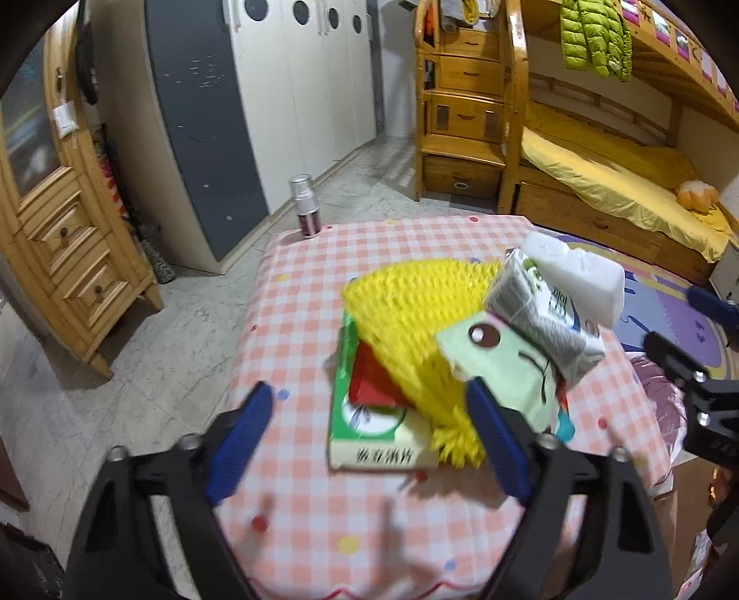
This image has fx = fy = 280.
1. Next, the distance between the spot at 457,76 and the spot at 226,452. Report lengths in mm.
2050 mm
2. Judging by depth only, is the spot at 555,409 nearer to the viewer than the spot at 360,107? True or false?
true
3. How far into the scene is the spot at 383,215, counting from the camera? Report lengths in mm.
1287 mm
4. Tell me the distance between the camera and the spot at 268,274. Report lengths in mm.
374 mm
